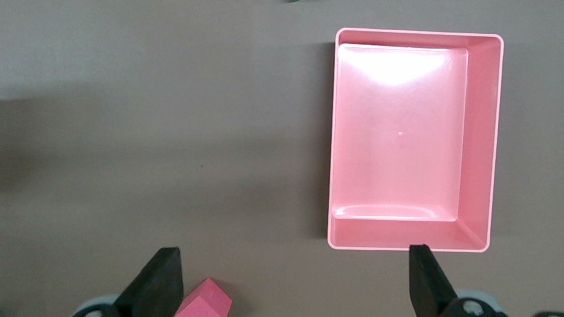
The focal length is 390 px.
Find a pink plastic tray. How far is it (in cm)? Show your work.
Pixel: (417, 94)
Edges: (331, 138), (496, 144)
Apparent size = √((496 − 331)² + (144 − 138)²) = 165 px
Actual size ≈ 25.6 cm
Distance = focal length × actual size / apparent size = 390 × 25.6 / 165 = 60.5 cm
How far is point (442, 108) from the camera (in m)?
0.66
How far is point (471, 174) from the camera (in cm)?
62.7
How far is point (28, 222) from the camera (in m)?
0.66
